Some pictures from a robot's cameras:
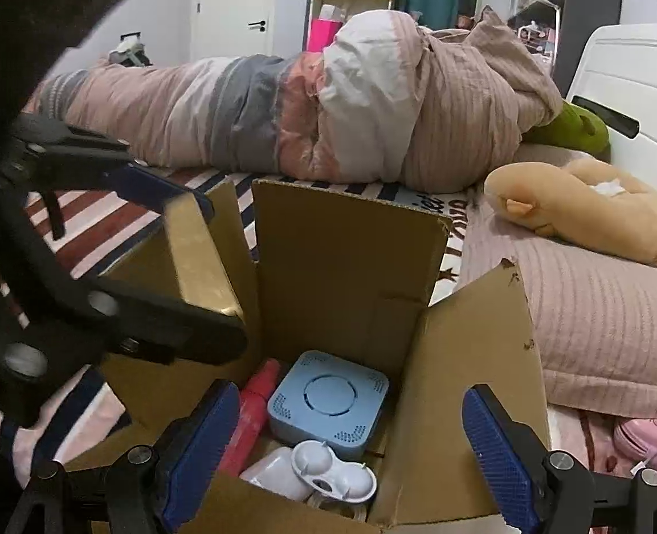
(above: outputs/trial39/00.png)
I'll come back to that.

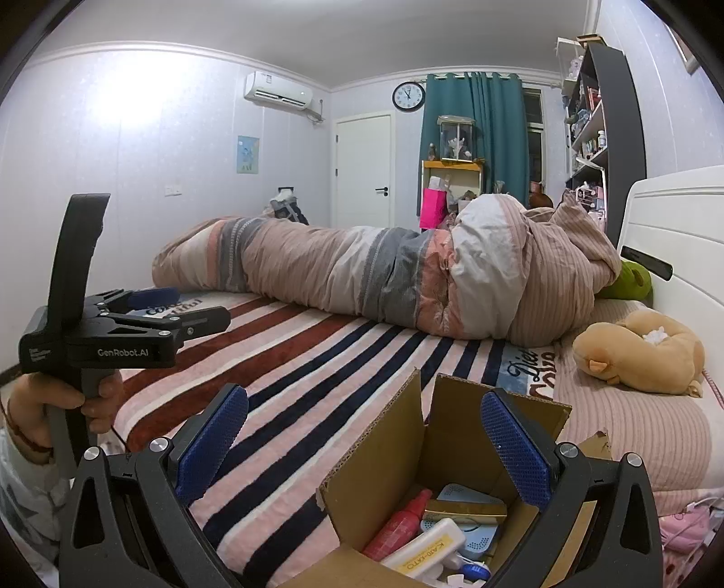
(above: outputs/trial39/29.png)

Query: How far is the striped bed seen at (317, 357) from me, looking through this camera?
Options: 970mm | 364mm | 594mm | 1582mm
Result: 594mm
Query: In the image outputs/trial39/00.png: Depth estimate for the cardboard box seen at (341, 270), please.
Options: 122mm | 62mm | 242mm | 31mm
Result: 242mm
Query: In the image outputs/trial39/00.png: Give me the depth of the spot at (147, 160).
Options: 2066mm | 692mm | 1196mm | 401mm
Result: 692mm
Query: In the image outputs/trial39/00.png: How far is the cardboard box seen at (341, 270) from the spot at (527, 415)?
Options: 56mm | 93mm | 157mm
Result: 157mm
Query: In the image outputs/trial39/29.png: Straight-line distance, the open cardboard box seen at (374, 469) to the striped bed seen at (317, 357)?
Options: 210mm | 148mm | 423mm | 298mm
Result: 423mm
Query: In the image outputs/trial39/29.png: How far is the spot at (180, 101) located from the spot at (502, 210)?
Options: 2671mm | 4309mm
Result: 2671mm
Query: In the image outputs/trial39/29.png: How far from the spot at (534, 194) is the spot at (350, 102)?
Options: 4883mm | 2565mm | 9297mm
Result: 2565mm
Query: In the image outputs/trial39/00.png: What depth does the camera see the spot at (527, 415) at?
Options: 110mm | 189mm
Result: 110mm
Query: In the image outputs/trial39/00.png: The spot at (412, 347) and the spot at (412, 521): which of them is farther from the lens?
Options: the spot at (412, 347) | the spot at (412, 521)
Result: the spot at (412, 347)
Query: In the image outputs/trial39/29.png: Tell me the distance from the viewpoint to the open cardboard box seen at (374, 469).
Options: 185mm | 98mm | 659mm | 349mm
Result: 185mm
